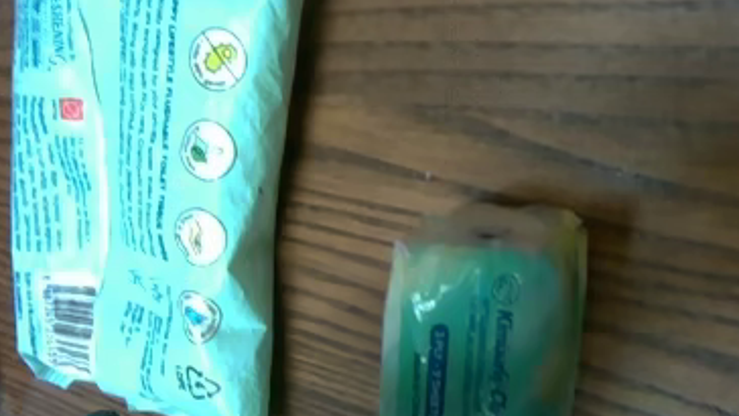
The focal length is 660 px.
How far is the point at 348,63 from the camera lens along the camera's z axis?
0.154 meters

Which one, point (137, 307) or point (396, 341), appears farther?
point (137, 307)

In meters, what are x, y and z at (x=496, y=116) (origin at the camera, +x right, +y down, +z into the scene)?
(0.027, -0.019, 0.138)

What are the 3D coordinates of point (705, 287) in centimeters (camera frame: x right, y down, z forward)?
(6.5, 1.5, 12.1)

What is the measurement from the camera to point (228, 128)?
14.2 centimetres

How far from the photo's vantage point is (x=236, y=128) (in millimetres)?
142

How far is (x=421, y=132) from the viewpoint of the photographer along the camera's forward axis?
0.480ft

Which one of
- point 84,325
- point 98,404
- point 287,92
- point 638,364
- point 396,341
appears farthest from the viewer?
point 98,404

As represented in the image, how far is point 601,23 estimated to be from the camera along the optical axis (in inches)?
4.94

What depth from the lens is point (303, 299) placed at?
166 millimetres

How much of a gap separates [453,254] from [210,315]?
0.079 m

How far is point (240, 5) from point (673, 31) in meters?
0.086

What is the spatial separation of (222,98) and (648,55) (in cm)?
8.6

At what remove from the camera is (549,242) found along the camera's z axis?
0.098m

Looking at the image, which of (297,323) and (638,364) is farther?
(297,323)

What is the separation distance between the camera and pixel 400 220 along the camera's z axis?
0.151 m

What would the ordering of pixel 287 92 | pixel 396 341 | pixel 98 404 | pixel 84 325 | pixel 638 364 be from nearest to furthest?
pixel 396 341
pixel 638 364
pixel 287 92
pixel 84 325
pixel 98 404

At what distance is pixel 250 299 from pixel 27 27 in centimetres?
8.2

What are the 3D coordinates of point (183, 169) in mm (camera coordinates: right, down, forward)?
(-40, -8, 147)

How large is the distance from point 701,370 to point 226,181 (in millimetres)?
105

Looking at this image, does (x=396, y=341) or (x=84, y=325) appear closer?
(x=396, y=341)

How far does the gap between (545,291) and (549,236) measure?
1.5 centimetres

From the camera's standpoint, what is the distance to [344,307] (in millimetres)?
161
